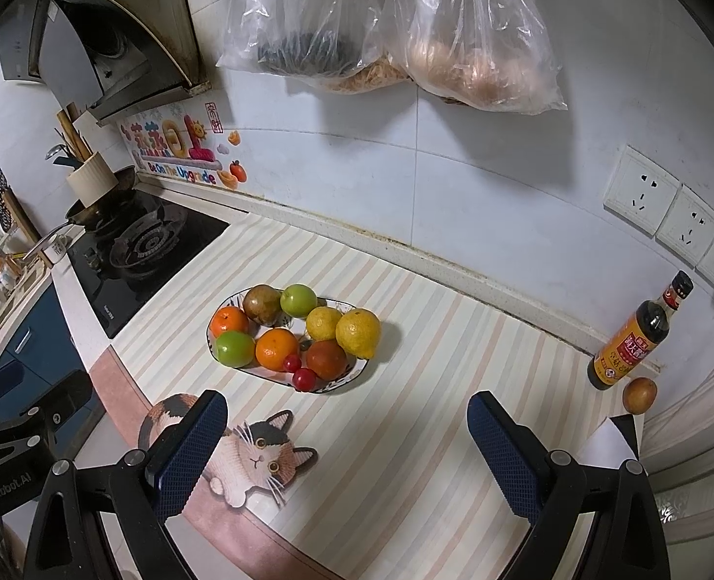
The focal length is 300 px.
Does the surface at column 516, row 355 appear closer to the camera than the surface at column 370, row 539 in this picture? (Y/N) N
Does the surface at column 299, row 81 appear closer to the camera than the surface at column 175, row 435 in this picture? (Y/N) N
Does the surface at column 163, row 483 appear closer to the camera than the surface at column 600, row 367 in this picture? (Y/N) Y
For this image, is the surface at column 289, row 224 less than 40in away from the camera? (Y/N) Y
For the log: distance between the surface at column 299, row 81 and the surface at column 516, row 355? 21.8in
